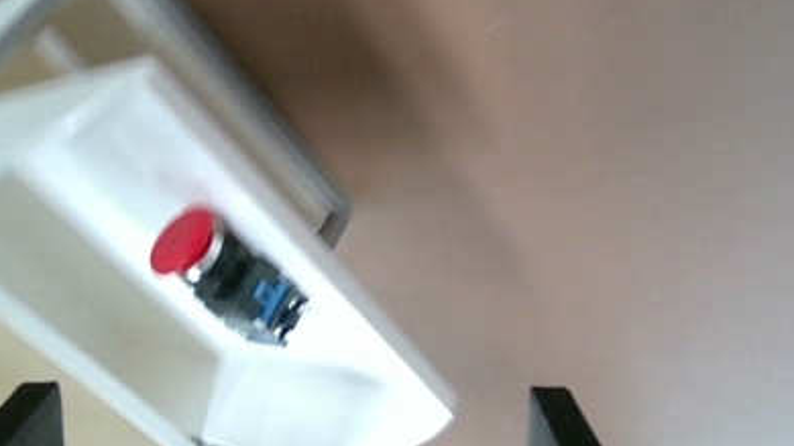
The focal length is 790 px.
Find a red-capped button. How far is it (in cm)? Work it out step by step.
Location: (186, 239)
Edge pixels: (157, 270), (213, 214)
Size in the image = sqrt((213 - 157)**2 + (270 - 214)**2) = 79 px
Real size ~ 3.9 cm
Depth = focal length * real size / size in the image = 790 * 3.9 / 79 = 39.0 cm
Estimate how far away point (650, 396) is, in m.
0.620
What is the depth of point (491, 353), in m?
0.698
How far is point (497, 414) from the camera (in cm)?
79.7
